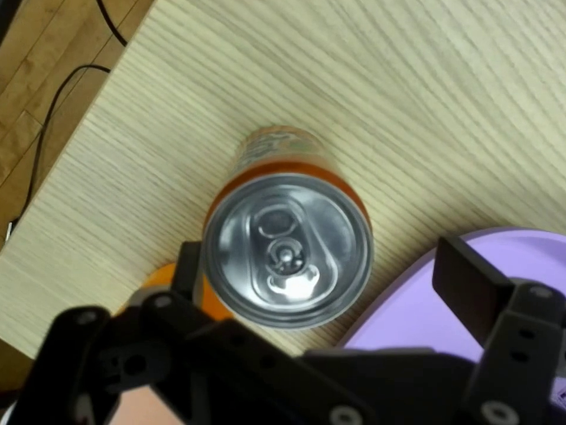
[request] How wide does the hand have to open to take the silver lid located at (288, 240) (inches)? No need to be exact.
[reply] 2 in
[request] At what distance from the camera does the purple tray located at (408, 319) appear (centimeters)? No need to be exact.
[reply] 25 cm
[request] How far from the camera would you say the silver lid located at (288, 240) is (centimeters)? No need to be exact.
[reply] 14 cm
